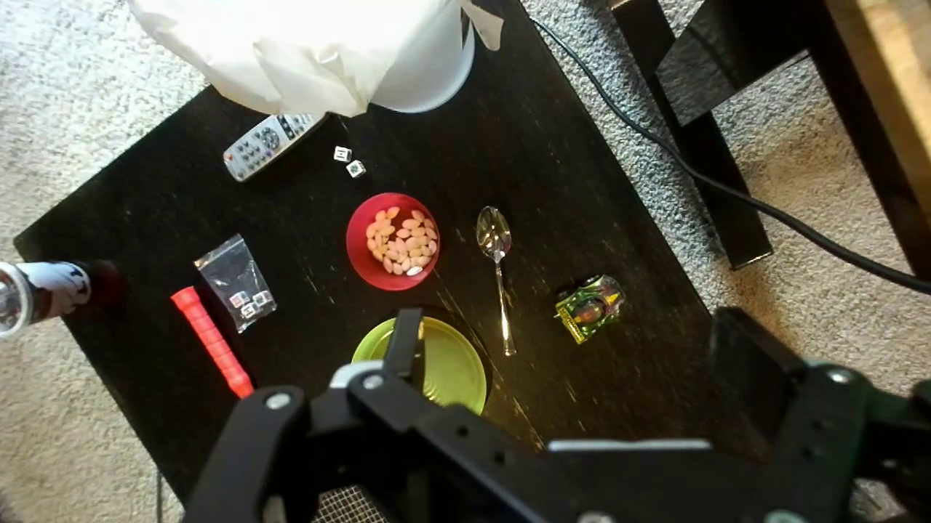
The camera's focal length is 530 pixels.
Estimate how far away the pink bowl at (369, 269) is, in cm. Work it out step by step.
Real size ≈ 13.1 cm
Edge pixels: (393, 192), (393, 290)
Apparent size = 290 − 192 = 98 px
Distance = focal length × real size / apparent size = 530 × 13.1 / 98 = 70.8 cm
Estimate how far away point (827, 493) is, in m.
0.074
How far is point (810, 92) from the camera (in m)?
0.962
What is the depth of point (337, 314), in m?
0.743
